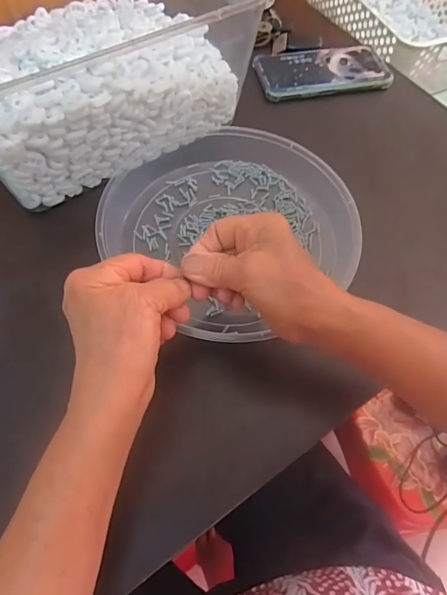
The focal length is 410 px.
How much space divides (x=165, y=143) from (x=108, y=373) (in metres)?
0.295

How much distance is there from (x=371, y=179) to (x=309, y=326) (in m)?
0.258

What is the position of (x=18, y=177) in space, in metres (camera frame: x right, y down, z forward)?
(-0.180, -0.106, 0.358)

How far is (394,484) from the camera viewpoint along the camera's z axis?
0.596 m

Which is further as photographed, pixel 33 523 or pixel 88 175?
pixel 88 175

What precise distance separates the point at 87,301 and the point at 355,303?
0.164 meters

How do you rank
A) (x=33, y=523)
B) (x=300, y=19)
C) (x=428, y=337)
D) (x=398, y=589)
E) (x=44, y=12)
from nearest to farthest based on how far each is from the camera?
(x=33, y=523) < (x=428, y=337) < (x=398, y=589) < (x=44, y=12) < (x=300, y=19)

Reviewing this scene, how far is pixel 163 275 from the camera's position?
0.947 ft

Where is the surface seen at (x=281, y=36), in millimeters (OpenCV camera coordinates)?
(78, -353, 550)

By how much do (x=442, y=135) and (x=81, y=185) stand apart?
41.8 cm

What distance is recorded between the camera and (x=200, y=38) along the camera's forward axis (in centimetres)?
44.7

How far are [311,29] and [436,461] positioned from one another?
2.141 ft

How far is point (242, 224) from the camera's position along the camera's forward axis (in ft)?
0.924

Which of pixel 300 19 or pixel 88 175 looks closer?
pixel 88 175

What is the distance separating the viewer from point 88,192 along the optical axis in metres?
0.425

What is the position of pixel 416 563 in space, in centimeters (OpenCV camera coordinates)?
(19.2, 26.5, 40.6)

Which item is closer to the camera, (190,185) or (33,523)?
(33,523)

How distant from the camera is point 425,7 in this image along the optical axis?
72.4cm

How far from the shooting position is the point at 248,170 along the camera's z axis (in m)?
0.443

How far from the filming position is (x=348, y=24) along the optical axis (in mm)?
638

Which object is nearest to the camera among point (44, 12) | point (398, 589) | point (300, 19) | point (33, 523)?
point (33, 523)

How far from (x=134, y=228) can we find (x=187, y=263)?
13.8cm

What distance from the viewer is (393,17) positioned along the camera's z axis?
2.338 ft
